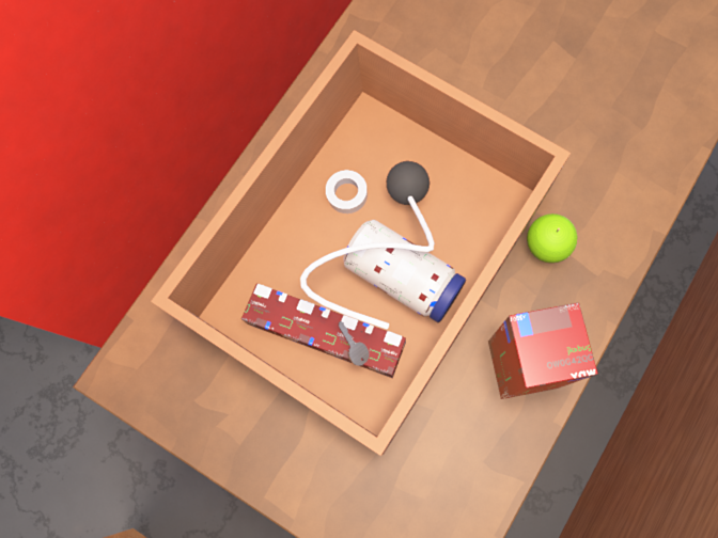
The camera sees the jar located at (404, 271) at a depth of 792 mm.
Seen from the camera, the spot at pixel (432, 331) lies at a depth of 841 mm.
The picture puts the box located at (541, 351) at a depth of 655 mm.
